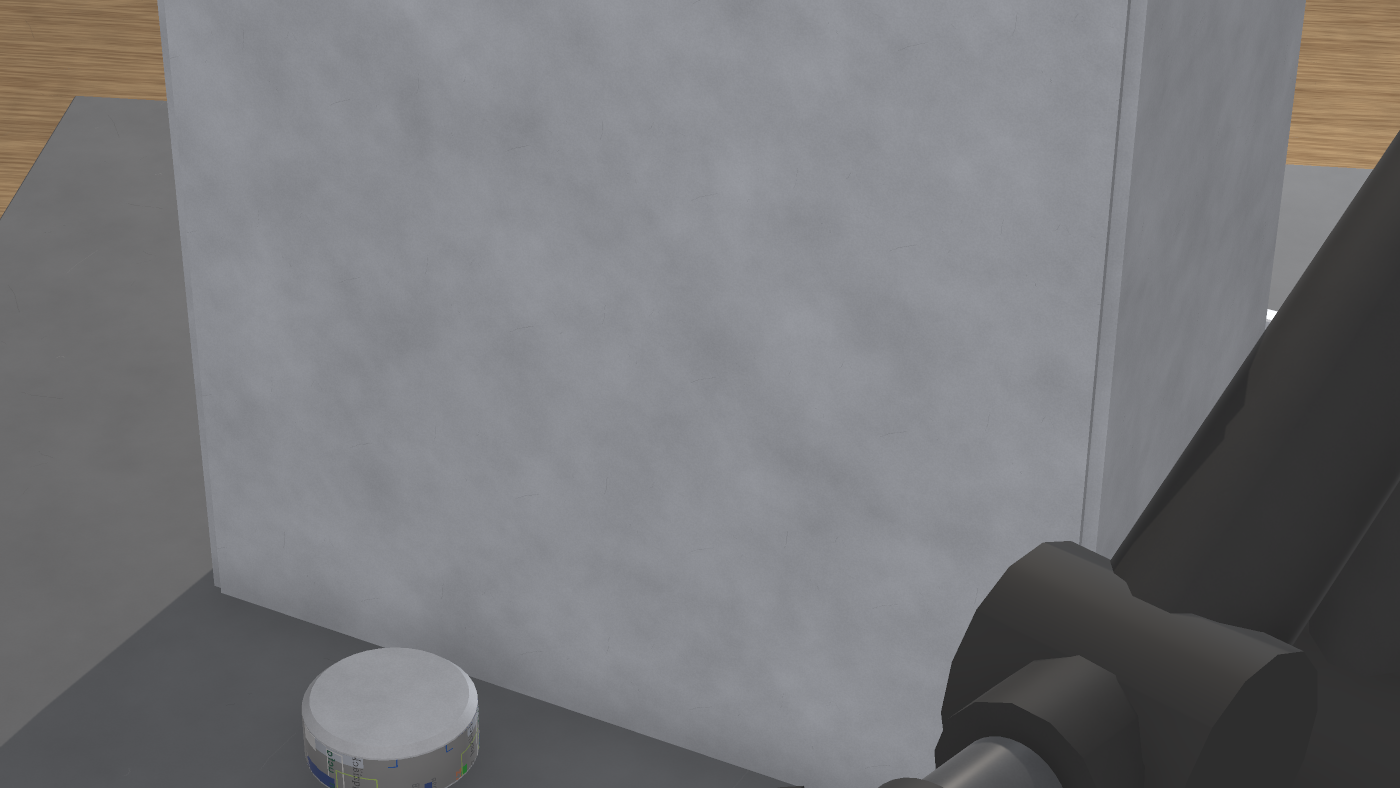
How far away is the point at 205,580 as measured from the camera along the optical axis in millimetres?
1617

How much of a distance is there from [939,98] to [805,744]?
36.1cm

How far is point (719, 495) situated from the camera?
4.633ft

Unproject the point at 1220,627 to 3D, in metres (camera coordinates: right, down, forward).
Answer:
(0.179, 0.081, 1.057)

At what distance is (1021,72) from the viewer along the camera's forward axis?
4.025 ft

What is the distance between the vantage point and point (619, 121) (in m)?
1.334

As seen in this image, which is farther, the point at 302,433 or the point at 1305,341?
the point at 302,433

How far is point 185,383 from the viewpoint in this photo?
1780mm

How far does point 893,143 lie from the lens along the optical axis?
1.272 m

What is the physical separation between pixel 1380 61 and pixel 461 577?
8.434 ft

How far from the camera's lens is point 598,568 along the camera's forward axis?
147.1cm

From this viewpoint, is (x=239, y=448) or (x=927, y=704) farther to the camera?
(x=239, y=448)

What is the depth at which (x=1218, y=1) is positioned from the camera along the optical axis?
4.203 ft

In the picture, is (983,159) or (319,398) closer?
(983,159)

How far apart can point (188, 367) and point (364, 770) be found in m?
0.418

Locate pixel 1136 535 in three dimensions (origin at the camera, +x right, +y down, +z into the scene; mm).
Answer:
(156, 50, 1093)

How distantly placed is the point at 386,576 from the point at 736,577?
20.7 centimetres

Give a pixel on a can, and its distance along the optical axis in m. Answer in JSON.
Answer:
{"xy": [391, 721], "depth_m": 1.464}
